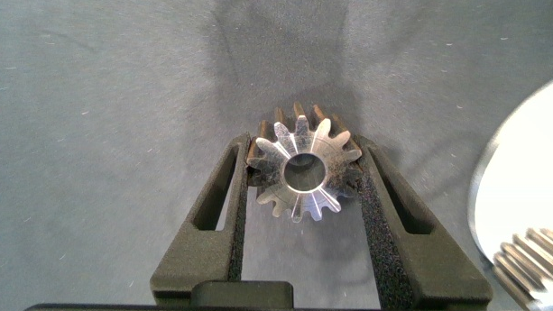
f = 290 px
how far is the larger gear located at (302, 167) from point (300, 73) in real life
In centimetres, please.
4 centimetres
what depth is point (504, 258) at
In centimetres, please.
16 centimetres
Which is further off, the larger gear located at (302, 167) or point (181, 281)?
the larger gear located at (302, 167)
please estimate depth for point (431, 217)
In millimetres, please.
82 millimetres
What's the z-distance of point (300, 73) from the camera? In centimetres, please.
13 centimetres
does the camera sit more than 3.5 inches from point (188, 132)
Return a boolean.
true
